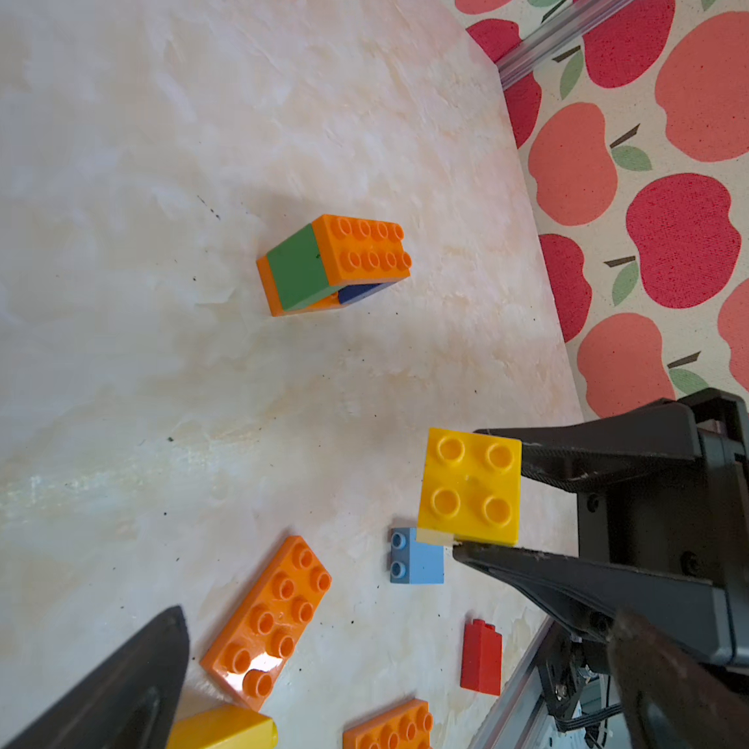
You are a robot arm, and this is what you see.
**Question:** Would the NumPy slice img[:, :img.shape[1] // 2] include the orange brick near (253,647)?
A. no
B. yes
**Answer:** B. yes

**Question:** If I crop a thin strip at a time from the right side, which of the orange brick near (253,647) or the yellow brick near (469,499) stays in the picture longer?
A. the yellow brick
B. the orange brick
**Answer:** B. the orange brick

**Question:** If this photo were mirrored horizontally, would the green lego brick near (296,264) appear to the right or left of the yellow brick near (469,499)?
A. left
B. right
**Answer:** B. right

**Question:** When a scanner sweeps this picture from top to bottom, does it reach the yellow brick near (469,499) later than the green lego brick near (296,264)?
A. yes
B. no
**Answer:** A. yes

